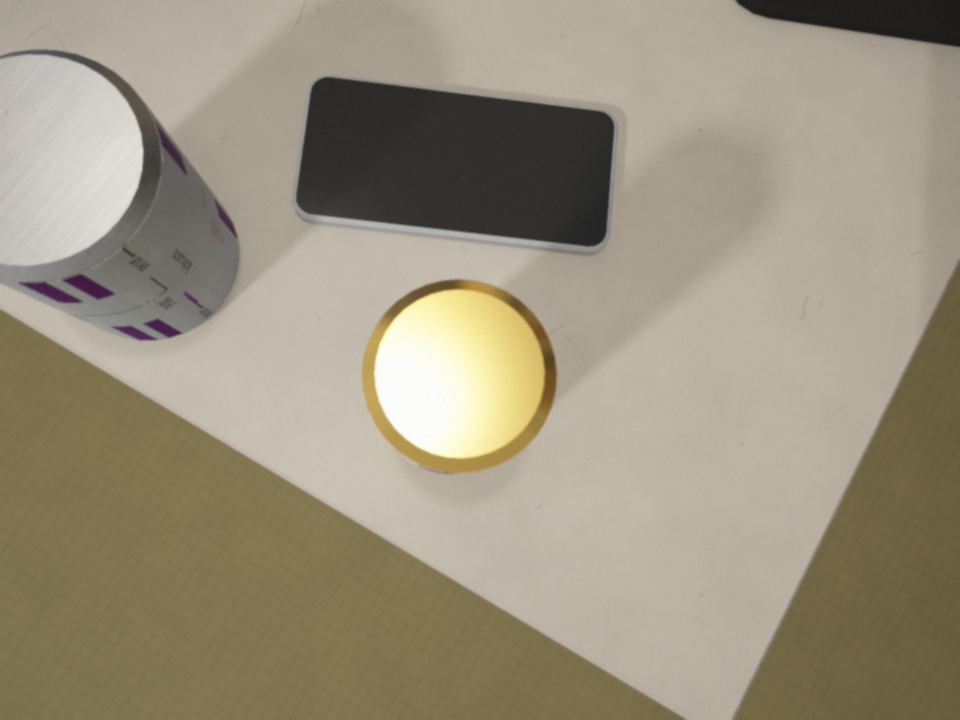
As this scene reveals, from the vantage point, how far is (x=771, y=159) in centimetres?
37.0

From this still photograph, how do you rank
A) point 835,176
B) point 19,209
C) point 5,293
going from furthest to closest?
1. point 835,176
2. point 5,293
3. point 19,209

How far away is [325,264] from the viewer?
0.35m

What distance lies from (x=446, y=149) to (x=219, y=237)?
107mm

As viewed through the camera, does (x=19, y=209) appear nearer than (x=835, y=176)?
Yes

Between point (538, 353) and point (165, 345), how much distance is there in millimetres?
197

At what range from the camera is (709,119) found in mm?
371

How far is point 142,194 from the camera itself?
0.779ft

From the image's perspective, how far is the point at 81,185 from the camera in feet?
0.77

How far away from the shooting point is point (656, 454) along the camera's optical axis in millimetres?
346

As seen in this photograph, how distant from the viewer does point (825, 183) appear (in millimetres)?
370

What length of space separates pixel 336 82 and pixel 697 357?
20.3 centimetres

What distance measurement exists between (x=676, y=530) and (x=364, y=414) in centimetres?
14.4

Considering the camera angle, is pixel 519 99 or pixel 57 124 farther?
pixel 519 99

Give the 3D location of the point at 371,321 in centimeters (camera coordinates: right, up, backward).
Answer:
(-4.7, 1.7, -34.6)

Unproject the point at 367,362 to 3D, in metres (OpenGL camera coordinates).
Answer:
(-0.030, -0.001, -0.212)

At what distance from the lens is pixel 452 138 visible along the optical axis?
0.35 m
